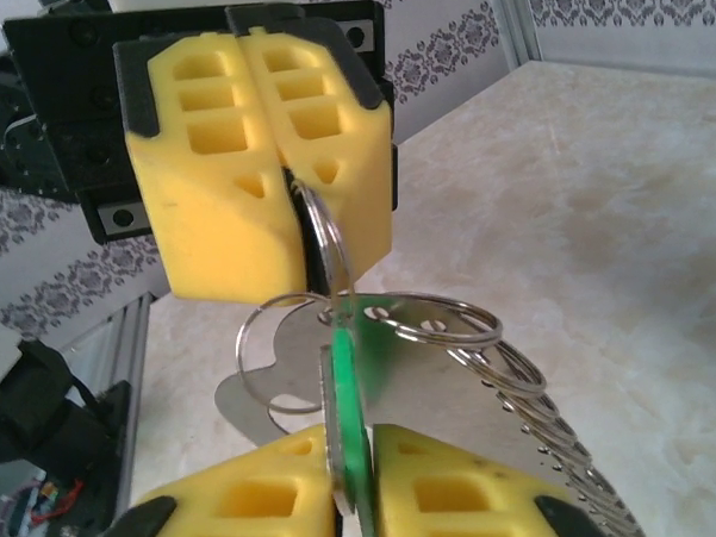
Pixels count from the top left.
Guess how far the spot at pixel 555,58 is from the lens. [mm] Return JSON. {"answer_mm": 727}
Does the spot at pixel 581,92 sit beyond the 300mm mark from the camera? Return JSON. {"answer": true}
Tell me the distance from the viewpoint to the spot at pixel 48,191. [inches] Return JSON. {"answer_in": 8.5}
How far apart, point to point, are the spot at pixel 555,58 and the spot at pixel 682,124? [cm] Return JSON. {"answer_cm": 33.3}
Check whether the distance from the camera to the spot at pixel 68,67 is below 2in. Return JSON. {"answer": false}
